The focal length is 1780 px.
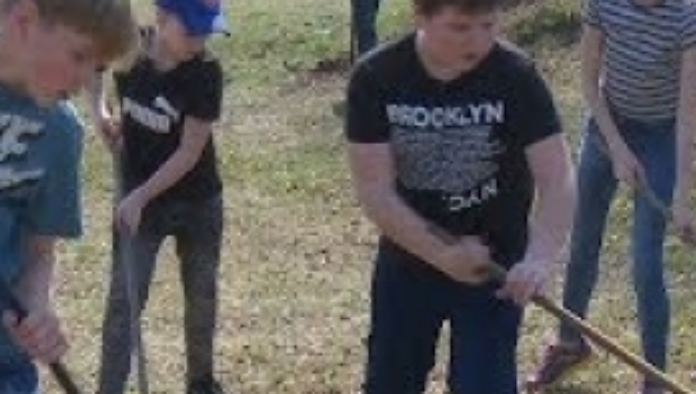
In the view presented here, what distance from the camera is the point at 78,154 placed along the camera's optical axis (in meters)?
3.62

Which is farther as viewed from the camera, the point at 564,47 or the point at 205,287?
the point at 564,47

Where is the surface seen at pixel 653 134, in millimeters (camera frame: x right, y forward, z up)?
(1088, 6376, 222)

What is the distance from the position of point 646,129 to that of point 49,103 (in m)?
3.27

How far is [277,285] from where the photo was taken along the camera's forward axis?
8.51m

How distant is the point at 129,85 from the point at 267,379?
1614 millimetres

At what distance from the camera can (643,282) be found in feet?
20.9

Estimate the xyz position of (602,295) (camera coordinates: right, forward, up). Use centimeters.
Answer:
(118, 825, -46)

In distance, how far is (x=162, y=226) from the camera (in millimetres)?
6264

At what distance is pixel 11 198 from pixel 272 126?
849cm

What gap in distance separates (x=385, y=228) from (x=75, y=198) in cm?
109

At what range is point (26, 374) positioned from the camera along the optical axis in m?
3.68

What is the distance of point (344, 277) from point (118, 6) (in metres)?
5.31

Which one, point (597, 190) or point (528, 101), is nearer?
point (528, 101)

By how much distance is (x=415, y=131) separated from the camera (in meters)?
4.52

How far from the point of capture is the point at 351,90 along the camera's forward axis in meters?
4.55

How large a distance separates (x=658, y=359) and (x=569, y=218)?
213 centimetres

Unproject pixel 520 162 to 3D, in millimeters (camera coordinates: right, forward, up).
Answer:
(441, 4566, 88)

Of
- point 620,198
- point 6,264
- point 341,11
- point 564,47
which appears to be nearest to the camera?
point 6,264

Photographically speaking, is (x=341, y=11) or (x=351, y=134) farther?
(x=341, y=11)

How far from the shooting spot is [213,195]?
20.8 feet

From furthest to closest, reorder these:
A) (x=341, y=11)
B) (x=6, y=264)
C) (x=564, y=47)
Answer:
(x=341, y=11) > (x=564, y=47) > (x=6, y=264)

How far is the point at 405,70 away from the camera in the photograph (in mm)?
4500
